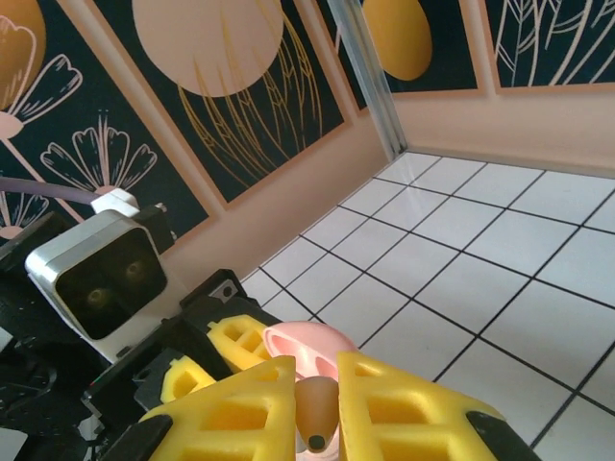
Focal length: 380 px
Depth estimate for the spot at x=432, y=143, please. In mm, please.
The camera is 806 millimeters from the spot at x=432, y=143.
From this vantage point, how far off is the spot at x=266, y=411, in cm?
Close to 6.7 centimeters.
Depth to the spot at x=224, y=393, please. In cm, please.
Maybe 7.1 centimeters.
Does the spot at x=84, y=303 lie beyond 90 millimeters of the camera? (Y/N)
Y
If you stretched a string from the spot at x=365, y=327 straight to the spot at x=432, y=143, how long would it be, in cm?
My estimate is 48.6 centimeters.
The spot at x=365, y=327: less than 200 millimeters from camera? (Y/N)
N
